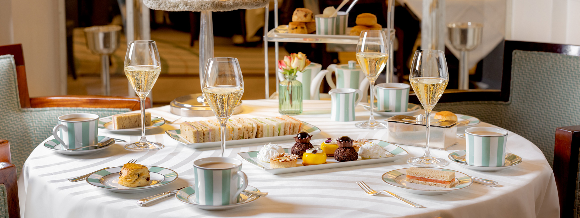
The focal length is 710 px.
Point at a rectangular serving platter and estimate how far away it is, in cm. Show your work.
Location: (329, 160)
Edge pixels: (240, 156), (408, 153)
Size in pixels = sqrt((408 - 240)^2 + (156 - 153)^2) = 168 px
Real size ≈ 33.9 cm
Distance from the camera = focal length * real size / size in pixels = 710 * 33.9 / 168 = 143.3 cm
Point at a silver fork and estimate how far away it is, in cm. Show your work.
Location: (89, 174)
Edge pixels: (68, 181), (136, 159)
Size in pixels = sqrt((136 - 68)^2 + (181 - 159)^2) = 71 px
Real size ≈ 13.1 cm
Distance from the camera = focal length * real size / size in pixels = 710 * 13.1 / 71 = 131.0 cm
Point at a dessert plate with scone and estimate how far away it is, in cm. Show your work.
Location: (131, 178)
Edge pixels: (86, 180), (178, 175)
Size in pixels = sqrt((178 - 86)^2 + (180 - 175)^2) = 92 px
Real size ≈ 16.5 cm
Distance from the camera = focal length * real size / size in pixels = 710 * 16.5 / 92 = 127.3 cm
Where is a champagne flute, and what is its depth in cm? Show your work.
Location: (428, 94)
Edge pixels: (426, 166), (430, 50)
Size in pixels = sqrt((430 - 426)^2 + (166 - 50)^2) = 116 px
Real size ≈ 22.6 cm
Distance from the camera = focal length * real size / size in pixels = 710 * 22.6 / 116 = 138.3 cm
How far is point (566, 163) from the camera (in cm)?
166.6
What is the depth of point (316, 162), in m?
1.379
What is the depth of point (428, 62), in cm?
137.2
